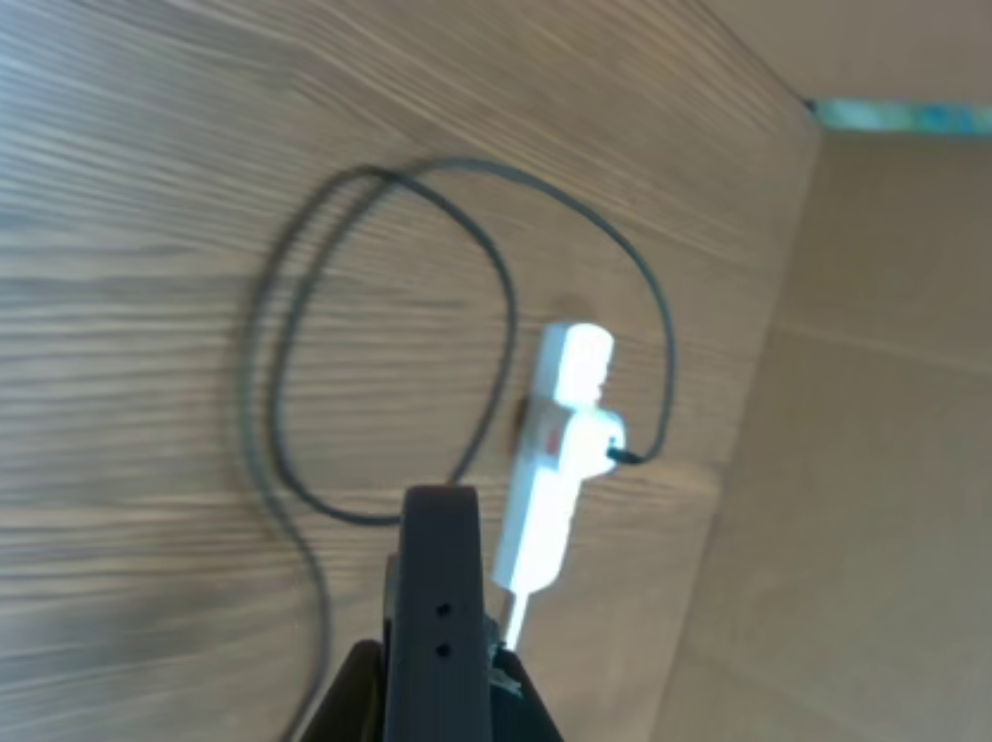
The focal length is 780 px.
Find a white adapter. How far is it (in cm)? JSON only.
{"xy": [569, 434], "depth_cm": 53.0}
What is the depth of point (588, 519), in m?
0.684
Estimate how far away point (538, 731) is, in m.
0.070
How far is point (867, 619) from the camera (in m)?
0.782
